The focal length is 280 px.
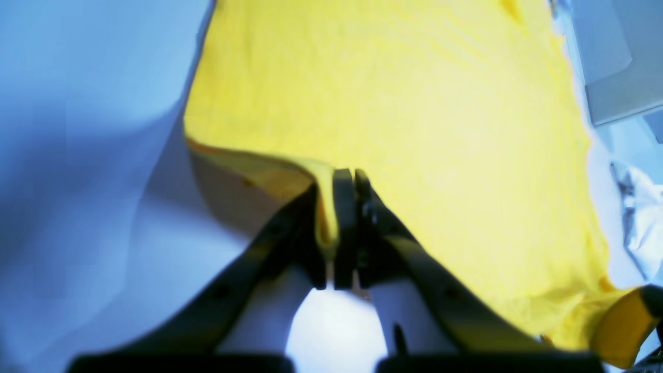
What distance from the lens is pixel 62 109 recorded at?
0.497ft

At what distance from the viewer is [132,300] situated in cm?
14.8

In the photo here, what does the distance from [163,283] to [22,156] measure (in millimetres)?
96

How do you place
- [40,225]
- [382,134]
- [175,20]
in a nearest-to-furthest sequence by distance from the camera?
1. [40,225]
2. [175,20]
3. [382,134]

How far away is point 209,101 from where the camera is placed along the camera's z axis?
0.634 ft

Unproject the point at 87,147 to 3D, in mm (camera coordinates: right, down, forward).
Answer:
(-137, -23, 153)

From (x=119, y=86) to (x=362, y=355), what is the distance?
23.8 centimetres

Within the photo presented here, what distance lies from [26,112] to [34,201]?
4.8cm

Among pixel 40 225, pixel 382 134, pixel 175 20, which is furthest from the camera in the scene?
pixel 382 134

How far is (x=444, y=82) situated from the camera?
0.329m

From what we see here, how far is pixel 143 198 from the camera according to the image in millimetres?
160

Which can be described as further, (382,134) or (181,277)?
(382,134)

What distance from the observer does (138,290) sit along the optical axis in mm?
150

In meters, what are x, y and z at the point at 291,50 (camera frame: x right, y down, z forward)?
(-0.038, -0.116, 0.235)

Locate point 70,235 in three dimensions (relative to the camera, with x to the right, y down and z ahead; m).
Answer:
(-0.137, 0.024, 0.142)

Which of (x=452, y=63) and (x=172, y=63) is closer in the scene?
(x=172, y=63)

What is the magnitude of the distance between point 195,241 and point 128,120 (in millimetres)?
82

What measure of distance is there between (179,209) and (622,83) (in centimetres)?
82.3

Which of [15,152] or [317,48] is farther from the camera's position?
[317,48]

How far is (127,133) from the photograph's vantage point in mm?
164

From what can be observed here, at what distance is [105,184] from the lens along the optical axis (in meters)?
0.154

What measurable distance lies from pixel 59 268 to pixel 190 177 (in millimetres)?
76

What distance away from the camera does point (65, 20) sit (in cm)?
16.1
